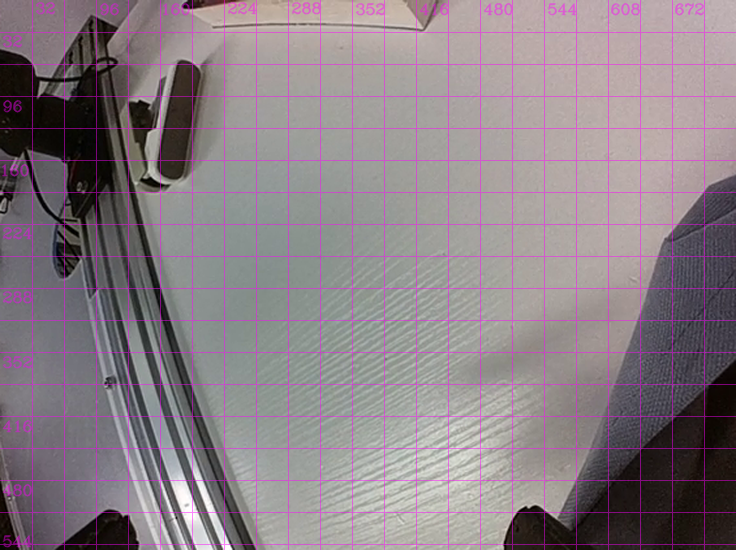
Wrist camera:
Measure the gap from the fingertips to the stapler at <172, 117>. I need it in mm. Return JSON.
{"estimate_mm": 316}
